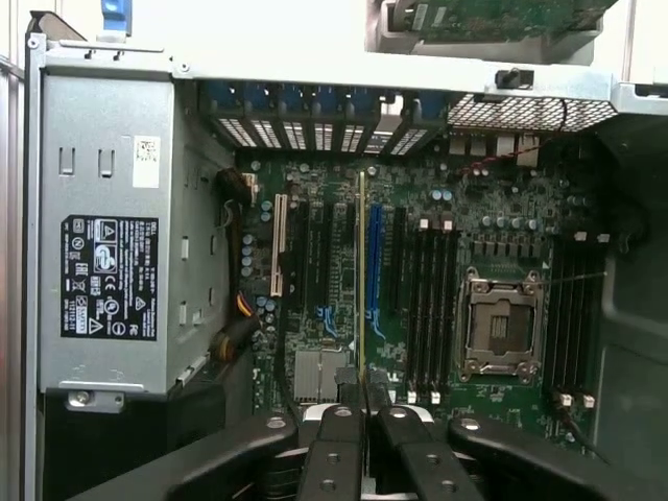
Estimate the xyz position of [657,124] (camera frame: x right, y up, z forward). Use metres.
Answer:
(0.207, 0.084, 0.259)

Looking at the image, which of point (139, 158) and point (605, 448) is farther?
point (605, 448)

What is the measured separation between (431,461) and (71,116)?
0.745 ft

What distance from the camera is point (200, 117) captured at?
254mm

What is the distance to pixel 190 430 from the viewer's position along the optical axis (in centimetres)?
23.0

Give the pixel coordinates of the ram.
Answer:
(361, 271)

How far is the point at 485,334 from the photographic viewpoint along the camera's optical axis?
364 mm

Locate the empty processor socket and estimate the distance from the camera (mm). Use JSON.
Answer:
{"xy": [502, 324], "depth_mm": 364}

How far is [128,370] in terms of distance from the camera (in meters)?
0.216

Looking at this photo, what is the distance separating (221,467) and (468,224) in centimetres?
32.0

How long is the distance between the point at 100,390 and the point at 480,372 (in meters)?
0.296

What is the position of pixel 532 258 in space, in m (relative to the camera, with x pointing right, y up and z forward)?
(0.178, -0.002, 0.364)

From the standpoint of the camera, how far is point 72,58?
0.665 feet

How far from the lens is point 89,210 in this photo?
0.210 meters

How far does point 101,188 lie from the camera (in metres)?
0.210

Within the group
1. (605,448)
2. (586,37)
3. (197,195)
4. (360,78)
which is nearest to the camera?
(360,78)

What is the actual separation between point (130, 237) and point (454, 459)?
0.190m

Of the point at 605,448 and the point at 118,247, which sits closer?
the point at 118,247

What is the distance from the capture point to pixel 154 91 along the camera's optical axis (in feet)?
0.683
